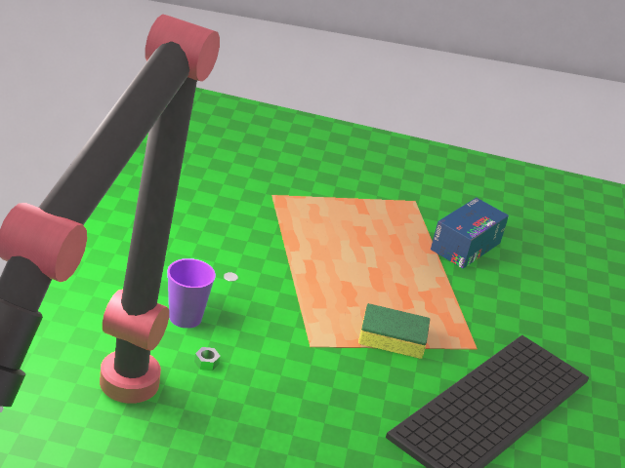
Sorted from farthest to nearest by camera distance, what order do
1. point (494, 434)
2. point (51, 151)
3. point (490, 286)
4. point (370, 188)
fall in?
point (51, 151) → point (370, 188) → point (490, 286) → point (494, 434)

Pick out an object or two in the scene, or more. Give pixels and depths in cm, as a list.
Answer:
- sponge [395,331]: 190.4 cm
- cup [188,291]: 182.9 cm

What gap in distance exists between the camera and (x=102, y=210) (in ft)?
6.90

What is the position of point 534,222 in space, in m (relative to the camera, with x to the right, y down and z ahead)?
(0.420, -0.021, 2.300)

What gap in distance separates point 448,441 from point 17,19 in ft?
10.83

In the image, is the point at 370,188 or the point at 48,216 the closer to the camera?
the point at 48,216

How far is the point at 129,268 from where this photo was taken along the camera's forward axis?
1636 millimetres

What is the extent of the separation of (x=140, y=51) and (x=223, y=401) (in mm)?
2961

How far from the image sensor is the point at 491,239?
7.130 ft

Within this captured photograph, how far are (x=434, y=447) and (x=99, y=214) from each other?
0.73 m

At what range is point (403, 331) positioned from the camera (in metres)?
1.91

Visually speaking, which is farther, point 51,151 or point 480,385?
point 51,151

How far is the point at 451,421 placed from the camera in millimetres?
1782

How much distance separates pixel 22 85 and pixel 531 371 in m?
2.74

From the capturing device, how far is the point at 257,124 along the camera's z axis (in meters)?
2.43

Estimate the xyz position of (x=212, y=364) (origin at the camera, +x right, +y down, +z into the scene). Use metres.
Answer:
(-0.148, 0.193, 1.805)

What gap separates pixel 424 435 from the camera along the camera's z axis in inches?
68.86

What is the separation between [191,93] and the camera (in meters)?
1.52
